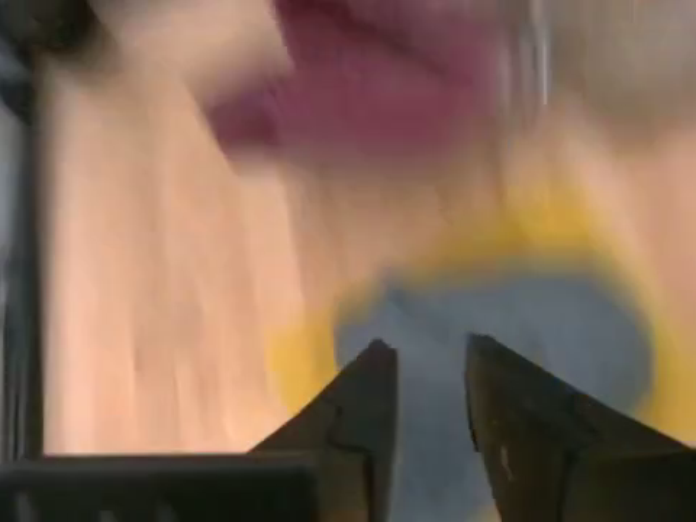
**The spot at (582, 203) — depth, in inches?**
Around 14.4 in.

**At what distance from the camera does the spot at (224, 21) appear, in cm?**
I'd say 55.4 cm.

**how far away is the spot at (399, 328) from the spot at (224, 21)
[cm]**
Estimated: 41.6 cm.

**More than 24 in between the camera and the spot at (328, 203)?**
nope

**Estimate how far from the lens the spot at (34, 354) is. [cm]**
It's about 51.3 cm away.

